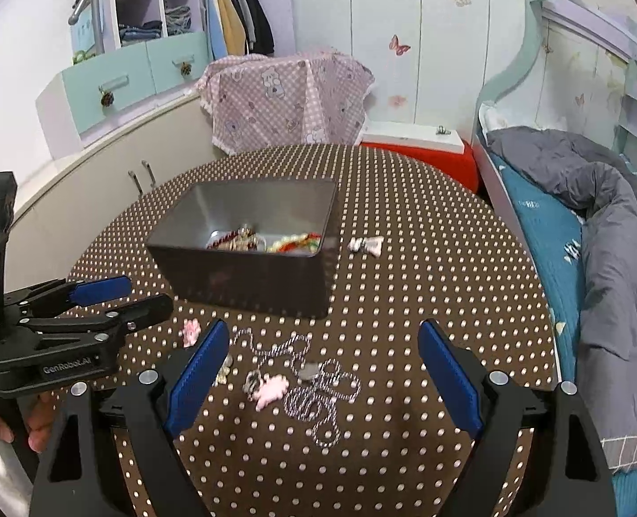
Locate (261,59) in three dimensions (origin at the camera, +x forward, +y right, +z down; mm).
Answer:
(1009, -270, -912)

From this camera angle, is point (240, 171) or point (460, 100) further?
point (460, 100)

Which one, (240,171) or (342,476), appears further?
(240,171)

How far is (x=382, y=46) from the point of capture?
3.855 ft

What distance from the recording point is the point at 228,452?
13.4 centimetres

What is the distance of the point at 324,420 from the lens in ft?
0.489

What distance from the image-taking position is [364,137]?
4.406 ft

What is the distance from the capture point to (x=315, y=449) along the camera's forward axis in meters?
0.136

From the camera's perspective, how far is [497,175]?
962 millimetres

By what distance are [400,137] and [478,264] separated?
49.30 inches

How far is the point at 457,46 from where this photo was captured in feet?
3.375

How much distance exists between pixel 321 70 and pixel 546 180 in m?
0.986

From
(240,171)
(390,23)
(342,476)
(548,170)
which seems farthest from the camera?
(390,23)

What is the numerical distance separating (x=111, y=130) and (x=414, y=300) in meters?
1.010

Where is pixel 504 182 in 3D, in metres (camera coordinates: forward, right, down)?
(0.899, 0.750, -0.301)

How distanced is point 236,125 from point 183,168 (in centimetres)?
29.4

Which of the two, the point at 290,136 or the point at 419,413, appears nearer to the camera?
the point at 419,413

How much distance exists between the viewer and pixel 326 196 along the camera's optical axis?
23.3cm

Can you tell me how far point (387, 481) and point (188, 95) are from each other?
1205mm

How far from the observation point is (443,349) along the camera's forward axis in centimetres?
8.7

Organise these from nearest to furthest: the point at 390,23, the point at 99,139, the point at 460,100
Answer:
1. the point at 99,139
2. the point at 390,23
3. the point at 460,100

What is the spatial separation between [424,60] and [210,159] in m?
1.257

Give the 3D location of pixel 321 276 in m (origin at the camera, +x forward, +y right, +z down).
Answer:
(0.175, 0.002, 0.012)
